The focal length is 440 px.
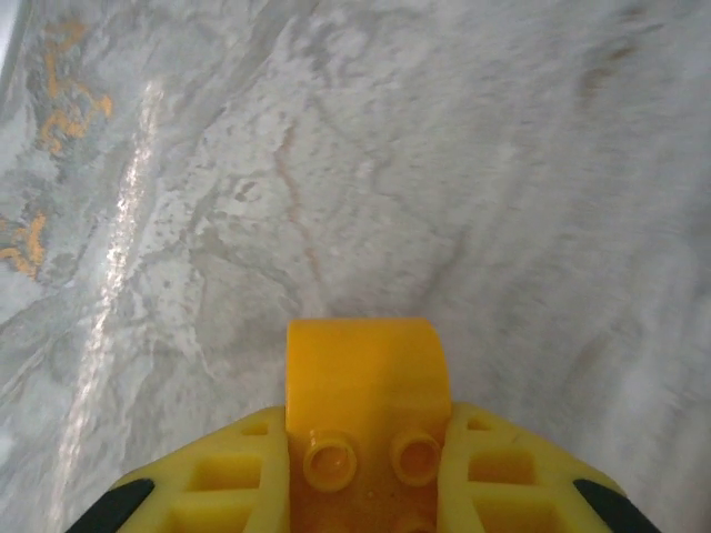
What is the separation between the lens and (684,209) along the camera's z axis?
15.0 centimetres

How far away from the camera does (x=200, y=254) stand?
120 millimetres

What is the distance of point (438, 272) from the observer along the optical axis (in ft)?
0.433

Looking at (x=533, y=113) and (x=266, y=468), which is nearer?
(x=266, y=468)

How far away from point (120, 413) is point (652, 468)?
0.538ft

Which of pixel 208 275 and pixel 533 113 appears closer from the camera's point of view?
pixel 208 275

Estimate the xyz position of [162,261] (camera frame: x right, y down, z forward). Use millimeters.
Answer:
(-53, -2, 118)

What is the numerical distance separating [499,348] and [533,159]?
6.2cm

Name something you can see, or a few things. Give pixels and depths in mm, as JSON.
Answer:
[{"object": "marbled bench", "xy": [444, 167], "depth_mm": 135}, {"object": "yellow-orange lego", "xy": [367, 383], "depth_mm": 80}]

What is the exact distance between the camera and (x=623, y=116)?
14.8 centimetres

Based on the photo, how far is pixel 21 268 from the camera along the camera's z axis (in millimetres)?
111

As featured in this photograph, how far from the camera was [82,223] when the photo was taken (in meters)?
0.115

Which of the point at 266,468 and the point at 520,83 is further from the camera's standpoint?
the point at 520,83

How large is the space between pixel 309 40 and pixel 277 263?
2.67 inches

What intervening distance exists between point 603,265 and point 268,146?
0.374 ft

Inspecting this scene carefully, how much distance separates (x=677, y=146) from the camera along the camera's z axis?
0.495ft

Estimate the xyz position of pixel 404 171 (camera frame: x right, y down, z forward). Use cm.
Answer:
(1.5, -2.9, 13.2)

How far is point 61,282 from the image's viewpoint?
4.45 inches
